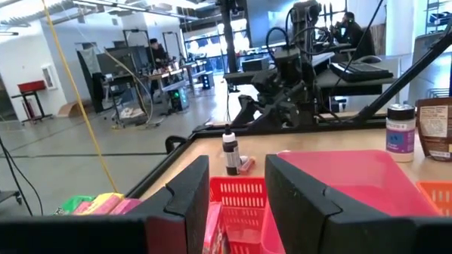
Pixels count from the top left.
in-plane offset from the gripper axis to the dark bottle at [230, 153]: Right: 3 centimeters / down: 20 centimeters.
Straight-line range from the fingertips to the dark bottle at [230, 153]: 44 centimeters.
